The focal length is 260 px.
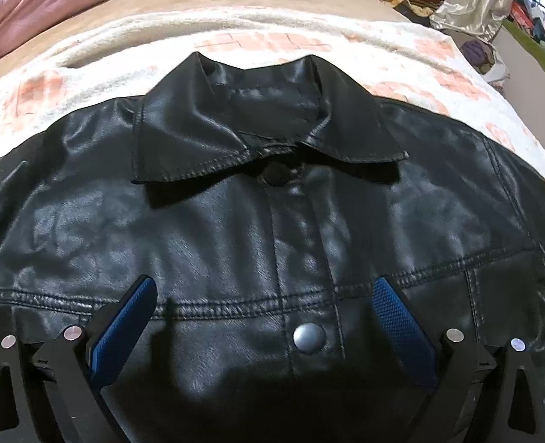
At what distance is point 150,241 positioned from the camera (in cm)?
13.9

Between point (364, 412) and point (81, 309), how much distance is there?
0.525ft

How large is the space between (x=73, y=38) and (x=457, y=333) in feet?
1.818

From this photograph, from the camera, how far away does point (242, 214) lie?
0.499 feet

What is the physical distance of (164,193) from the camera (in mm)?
152

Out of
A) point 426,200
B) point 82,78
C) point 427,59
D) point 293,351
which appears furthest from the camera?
point 427,59

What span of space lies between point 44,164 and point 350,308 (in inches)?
8.91

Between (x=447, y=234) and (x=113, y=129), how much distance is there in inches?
10.11

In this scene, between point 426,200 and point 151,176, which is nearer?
point 151,176

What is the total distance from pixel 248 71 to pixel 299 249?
0.193 m

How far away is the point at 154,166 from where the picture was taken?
0.143 meters

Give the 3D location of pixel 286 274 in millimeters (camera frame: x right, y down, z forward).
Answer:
(8, 28, 139)

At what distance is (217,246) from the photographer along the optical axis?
0.143 m

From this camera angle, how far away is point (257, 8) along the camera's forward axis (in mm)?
353

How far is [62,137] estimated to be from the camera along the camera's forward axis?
0.488ft

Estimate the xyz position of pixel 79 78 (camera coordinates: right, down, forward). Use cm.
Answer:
(-23.1, -16.8, 21.7)

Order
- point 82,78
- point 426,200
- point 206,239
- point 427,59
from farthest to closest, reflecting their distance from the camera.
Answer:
point 427,59 > point 82,78 > point 426,200 > point 206,239

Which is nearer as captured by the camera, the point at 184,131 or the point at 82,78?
the point at 184,131

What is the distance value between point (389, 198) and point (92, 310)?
0.196m

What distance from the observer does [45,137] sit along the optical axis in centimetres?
14.0

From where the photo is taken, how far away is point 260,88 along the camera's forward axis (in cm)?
22.0

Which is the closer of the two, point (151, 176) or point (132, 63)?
point (151, 176)

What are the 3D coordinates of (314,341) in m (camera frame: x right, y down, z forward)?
(0.021, 0.060, 0.122)
